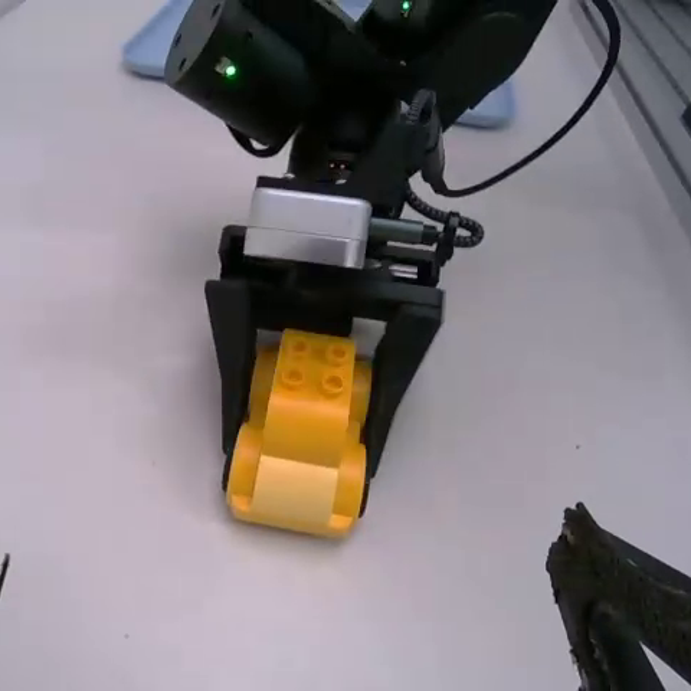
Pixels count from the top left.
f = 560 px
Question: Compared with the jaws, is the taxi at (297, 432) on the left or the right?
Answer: right

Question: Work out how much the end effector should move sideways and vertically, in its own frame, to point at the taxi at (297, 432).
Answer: 1 centimetre right, then 6 centimetres down

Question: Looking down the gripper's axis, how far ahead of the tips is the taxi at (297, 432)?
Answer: 12 centimetres

